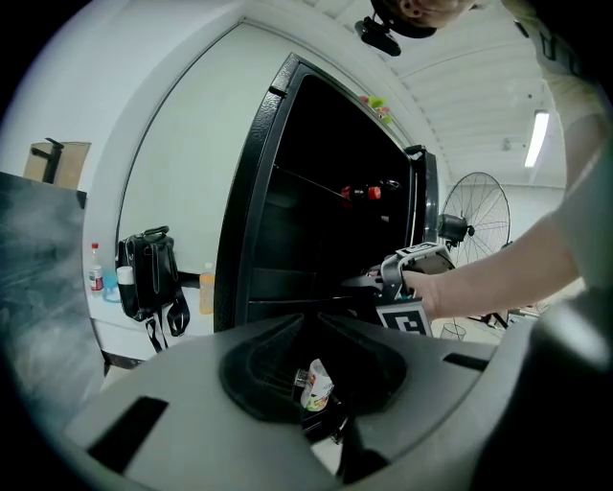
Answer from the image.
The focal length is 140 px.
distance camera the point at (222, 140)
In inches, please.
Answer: 24.3 inches
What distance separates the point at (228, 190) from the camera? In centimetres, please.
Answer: 67.6 centimetres
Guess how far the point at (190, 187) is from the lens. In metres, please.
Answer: 0.578 metres
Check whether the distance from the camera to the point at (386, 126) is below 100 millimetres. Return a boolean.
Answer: false
